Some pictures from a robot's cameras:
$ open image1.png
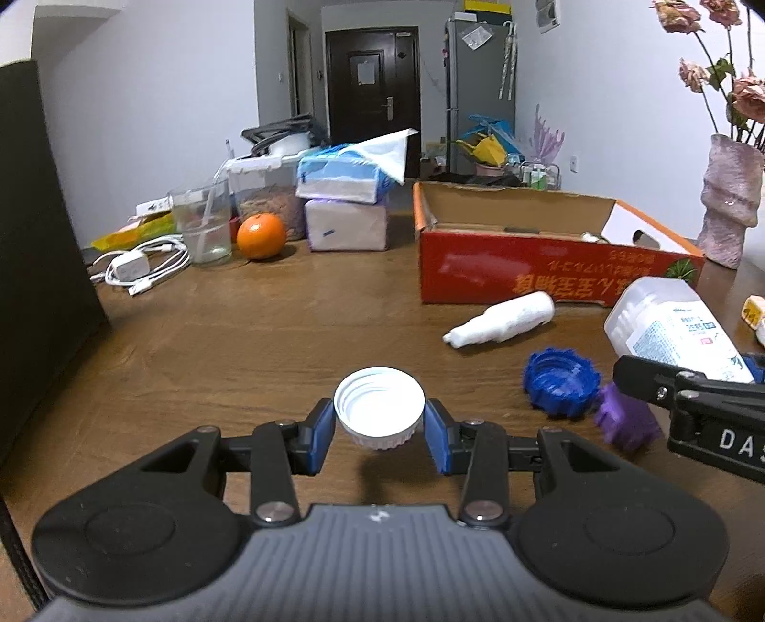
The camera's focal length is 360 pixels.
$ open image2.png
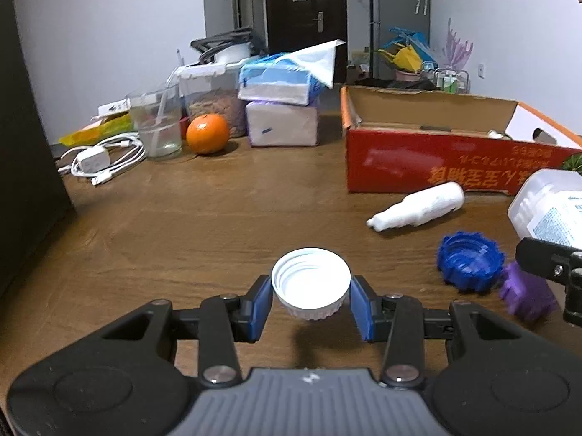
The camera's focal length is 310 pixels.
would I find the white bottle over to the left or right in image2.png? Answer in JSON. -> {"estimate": "right"}
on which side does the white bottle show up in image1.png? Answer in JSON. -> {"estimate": "right"}
